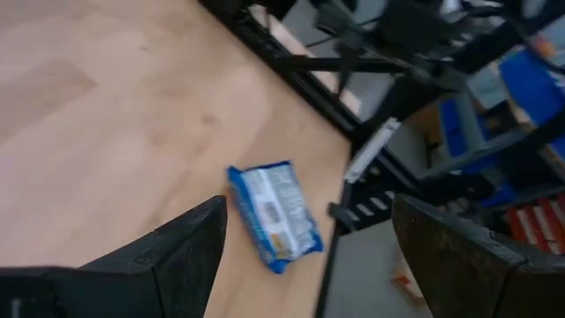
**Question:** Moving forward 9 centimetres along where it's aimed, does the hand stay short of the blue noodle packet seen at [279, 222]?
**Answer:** yes

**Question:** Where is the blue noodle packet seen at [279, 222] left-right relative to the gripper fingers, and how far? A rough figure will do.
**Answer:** For the blue noodle packet seen at [279, 222]: 2 centimetres left.

